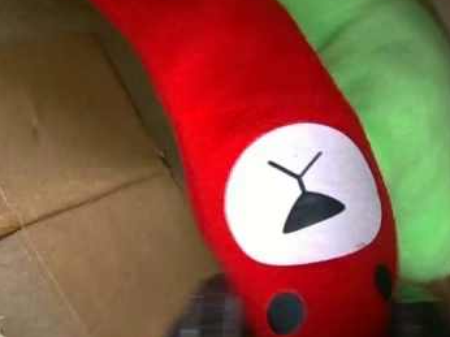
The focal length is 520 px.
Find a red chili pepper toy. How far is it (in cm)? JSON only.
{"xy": [294, 243], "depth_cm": 7.8}
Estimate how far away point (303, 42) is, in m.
0.10
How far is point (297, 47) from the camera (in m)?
0.09
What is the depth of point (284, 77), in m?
0.09
